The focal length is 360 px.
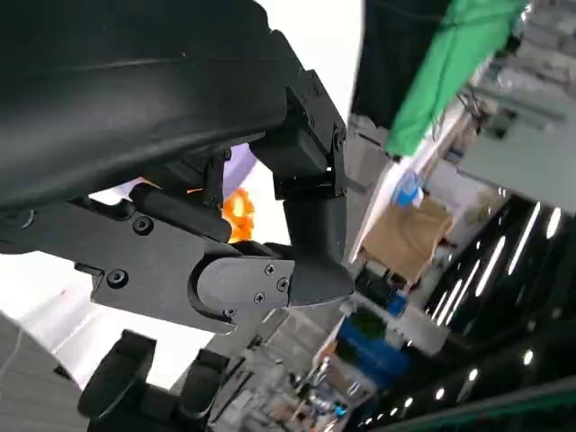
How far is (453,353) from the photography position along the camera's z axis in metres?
5.136

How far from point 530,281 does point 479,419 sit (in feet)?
6.321

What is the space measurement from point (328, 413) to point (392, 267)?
4.229m

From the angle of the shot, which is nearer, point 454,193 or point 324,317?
point 324,317

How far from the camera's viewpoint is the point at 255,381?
152.49 inches

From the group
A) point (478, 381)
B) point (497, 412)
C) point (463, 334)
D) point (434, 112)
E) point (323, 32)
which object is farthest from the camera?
point (463, 334)

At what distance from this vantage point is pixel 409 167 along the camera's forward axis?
1219 millimetres

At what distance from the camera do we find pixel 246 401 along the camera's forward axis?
12.928 feet

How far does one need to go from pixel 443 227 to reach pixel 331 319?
11.382 feet

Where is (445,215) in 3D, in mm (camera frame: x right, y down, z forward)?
(567, -7, 1318)

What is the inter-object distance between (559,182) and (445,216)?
1.203 feet

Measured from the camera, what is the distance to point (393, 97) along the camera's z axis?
783 mm

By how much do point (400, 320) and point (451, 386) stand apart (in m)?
1.385

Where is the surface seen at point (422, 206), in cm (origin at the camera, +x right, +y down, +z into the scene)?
(48.9, -4.1, 133.7)

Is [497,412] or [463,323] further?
[463,323]

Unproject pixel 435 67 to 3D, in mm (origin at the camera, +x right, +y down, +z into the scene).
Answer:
(279, -297, 691)

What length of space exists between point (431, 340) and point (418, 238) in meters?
4.830

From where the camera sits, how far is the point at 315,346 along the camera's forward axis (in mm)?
4230

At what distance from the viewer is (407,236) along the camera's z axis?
1.308 meters

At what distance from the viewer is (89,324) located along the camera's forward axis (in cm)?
34.5

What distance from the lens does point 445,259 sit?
19.309ft

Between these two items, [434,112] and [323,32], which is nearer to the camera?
[323,32]

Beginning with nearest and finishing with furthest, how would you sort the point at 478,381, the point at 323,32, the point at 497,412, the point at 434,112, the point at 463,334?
the point at 323,32
the point at 434,112
the point at 497,412
the point at 478,381
the point at 463,334
